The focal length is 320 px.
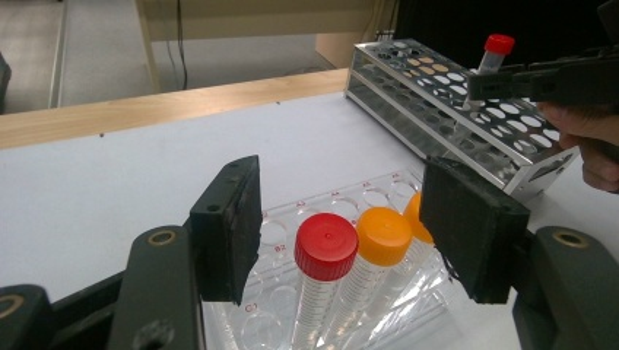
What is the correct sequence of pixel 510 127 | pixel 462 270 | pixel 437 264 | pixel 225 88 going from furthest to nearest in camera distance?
pixel 225 88, pixel 510 127, pixel 437 264, pixel 462 270

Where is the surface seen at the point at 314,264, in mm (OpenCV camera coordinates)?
(2, 28, 98)

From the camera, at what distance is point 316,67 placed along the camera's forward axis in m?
2.176

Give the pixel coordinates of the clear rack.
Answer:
(343,200)

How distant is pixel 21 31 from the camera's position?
2059 millimetres

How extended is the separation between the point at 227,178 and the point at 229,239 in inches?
0.79

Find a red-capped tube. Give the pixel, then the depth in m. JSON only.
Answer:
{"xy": [326, 245], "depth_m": 0.100}

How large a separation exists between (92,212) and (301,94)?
1.030ft

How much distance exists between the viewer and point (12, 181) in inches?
10.41

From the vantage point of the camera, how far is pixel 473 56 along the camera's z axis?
1.173 meters

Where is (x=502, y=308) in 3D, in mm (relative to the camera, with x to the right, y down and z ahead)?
(143, 99, 232)

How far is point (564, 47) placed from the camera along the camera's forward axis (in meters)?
0.911

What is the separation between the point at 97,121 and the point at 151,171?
0.460 ft

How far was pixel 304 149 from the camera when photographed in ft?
1.131

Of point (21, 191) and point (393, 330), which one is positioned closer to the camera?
point (393, 330)

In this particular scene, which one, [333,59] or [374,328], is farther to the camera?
[333,59]

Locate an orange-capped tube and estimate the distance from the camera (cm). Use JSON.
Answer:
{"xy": [383, 235], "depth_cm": 11.5}

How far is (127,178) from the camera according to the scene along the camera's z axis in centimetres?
28.2

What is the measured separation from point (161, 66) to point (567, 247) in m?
1.775

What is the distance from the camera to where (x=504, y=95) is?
27.3cm
